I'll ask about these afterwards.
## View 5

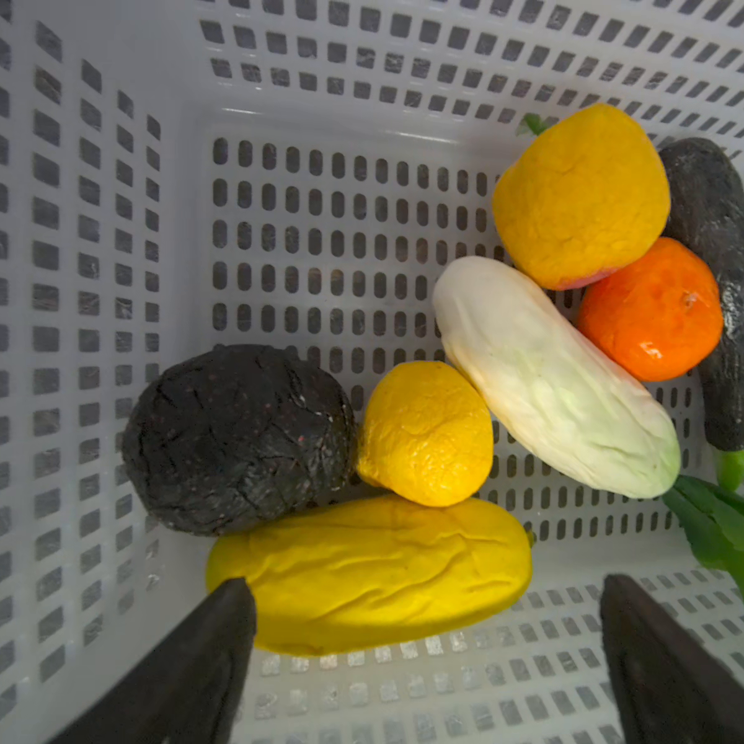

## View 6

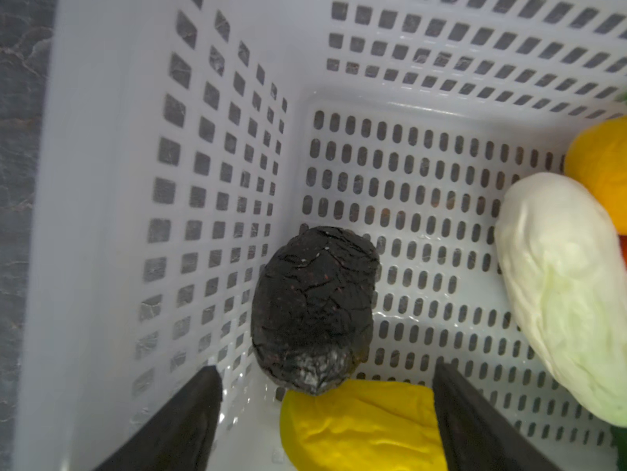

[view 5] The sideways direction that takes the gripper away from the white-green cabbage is left.
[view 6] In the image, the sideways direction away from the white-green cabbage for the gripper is left.
